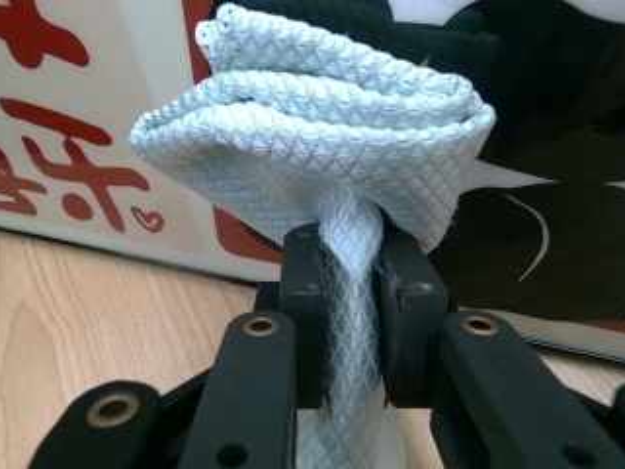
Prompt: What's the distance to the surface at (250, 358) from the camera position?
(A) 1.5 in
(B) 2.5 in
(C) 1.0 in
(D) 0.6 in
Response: (B) 2.5 in

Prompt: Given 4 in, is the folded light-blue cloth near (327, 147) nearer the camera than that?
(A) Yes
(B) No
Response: (A) Yes

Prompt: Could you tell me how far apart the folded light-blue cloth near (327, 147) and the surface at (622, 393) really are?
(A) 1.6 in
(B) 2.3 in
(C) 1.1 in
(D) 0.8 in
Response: (B) 2.3 in

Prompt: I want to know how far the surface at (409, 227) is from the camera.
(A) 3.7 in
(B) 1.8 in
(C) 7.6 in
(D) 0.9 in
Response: (A) 3.7 in

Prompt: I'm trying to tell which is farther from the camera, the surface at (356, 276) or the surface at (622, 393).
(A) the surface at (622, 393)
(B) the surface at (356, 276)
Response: (B) the surface at (356, 276)

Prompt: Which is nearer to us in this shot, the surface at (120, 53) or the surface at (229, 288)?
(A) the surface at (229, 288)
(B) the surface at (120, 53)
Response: (B) the surface at (120, 53)

